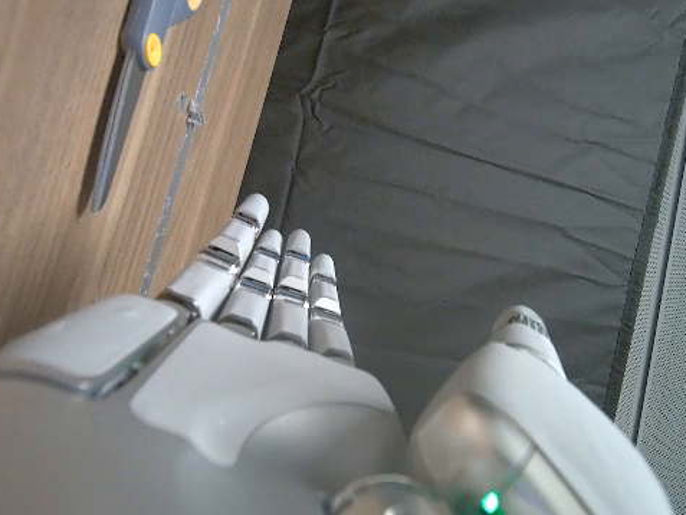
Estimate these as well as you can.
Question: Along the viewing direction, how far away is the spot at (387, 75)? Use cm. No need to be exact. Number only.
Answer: 62

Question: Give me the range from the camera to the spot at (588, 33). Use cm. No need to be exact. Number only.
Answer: 69

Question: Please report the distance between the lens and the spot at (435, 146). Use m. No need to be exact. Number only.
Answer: 0.63

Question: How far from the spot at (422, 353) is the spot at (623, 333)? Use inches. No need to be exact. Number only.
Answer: 17

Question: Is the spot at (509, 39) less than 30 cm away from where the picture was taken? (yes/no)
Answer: No.

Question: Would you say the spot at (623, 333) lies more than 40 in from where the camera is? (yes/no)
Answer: No.

